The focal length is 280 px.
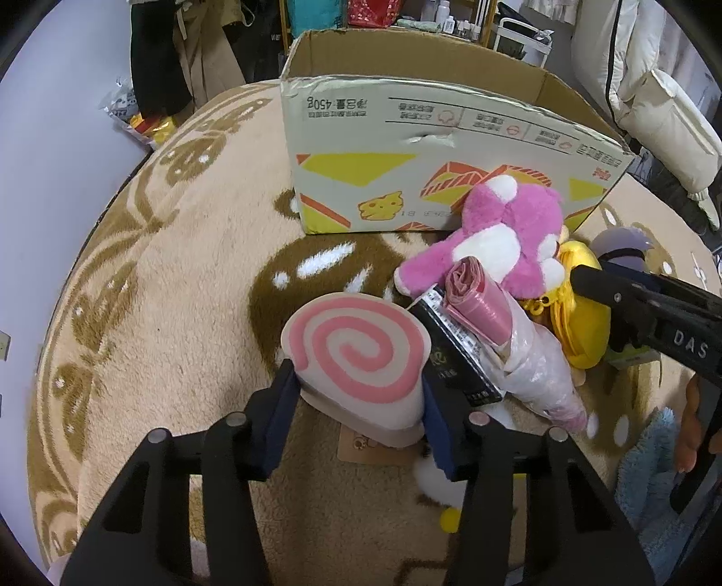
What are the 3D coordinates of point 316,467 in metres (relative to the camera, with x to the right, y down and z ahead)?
(-0.023, 0.097, 0.133)

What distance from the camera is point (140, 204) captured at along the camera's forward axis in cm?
22.7

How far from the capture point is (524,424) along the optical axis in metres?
0.144

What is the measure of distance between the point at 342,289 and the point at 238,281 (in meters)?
0.071

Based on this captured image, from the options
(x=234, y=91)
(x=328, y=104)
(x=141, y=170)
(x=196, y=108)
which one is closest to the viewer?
(x=328, y=104)

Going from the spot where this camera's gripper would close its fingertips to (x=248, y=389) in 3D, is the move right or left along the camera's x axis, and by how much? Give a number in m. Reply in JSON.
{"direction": "left", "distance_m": 0.064}

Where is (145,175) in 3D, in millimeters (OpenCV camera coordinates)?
(-268, -151, 254)

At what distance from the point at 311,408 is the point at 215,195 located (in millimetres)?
192

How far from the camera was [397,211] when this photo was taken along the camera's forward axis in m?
0.170

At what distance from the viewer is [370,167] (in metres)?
0.134

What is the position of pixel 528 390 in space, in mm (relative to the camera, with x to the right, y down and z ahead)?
(81, 45, 108)

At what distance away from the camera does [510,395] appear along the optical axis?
0.497ft

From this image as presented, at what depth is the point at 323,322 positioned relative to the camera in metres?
0.126

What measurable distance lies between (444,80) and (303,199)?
0.188m

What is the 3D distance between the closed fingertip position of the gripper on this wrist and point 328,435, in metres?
0.049

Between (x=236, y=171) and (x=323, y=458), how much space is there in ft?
0.803

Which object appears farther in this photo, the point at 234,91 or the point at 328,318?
the point at 234,91

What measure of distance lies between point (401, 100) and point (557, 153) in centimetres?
10.1

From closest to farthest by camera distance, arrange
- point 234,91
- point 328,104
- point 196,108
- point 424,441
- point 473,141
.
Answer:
point 328,104
point 473,141
point 424,441
point 234,91
point 196,108

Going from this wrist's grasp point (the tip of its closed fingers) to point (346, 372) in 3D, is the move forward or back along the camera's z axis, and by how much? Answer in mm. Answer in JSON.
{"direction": "back", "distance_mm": 21}

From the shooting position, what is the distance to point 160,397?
0.141m

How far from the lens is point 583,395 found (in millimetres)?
151

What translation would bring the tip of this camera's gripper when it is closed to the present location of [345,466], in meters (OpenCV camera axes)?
(-0.006, 0.062, 0.005)

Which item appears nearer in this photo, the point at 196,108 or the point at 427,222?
the point at 427,222

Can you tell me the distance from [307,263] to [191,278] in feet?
0.291

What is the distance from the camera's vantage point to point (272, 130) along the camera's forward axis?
0.255 m
